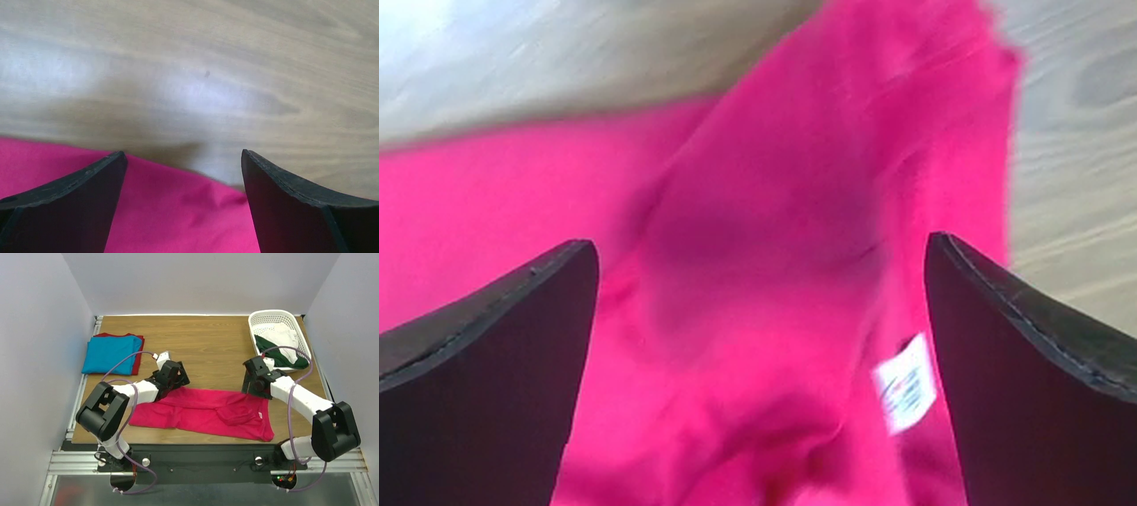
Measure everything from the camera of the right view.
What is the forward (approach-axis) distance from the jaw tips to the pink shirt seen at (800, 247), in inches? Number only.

0.9

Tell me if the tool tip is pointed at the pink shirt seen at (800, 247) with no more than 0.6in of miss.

No

